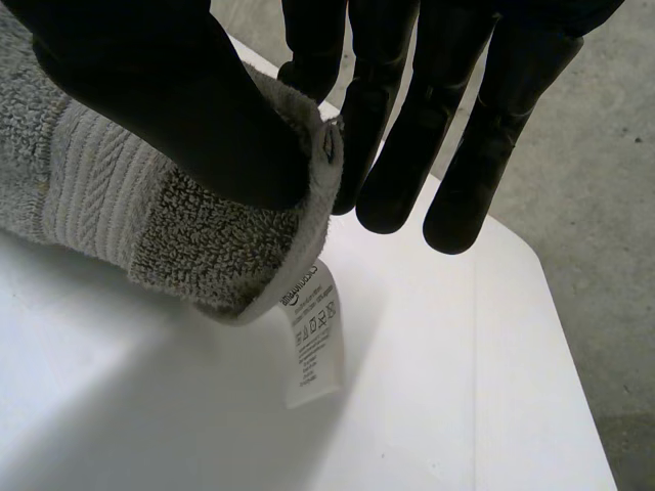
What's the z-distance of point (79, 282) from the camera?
The depth is 18.1 cm.
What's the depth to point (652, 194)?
Somewhere near 59.3 cm.
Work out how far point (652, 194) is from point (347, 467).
Estimated: 65.2 cm.
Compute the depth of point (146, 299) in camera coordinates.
Looks like 19.4 cm.
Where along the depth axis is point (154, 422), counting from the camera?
It's 15.3 cm away.
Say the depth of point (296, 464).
About 17.1 cm.
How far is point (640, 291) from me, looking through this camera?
Estimated at 65.0 cm.
